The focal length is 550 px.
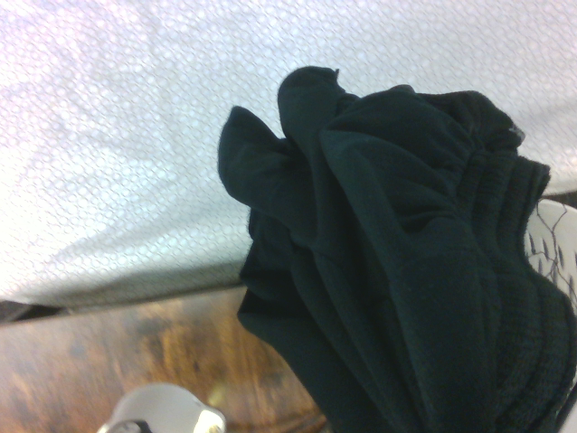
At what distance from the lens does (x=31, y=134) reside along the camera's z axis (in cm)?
86.5

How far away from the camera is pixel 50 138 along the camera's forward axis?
865 mm

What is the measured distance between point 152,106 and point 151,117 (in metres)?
0.017

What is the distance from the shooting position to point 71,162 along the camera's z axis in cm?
87.6

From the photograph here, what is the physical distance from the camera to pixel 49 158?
875mm

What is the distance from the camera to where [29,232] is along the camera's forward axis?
90.4 centimetres

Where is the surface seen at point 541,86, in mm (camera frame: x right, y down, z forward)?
(369, -190, 809)

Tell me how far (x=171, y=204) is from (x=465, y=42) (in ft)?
1.667

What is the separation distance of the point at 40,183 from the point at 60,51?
0.208 metres

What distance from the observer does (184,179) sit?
2.853ft

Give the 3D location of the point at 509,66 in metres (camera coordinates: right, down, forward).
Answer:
(0.321, -0.219, 0.805)

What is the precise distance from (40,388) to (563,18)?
93.6cm

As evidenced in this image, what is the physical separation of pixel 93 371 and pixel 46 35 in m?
0.506

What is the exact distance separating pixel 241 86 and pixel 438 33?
29.6cm

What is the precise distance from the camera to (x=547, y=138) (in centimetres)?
82.2

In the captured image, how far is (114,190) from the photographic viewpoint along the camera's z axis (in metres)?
0.882

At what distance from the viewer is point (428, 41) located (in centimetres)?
80.2

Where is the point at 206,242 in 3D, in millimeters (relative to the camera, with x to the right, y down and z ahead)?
(-133, 43, 887)
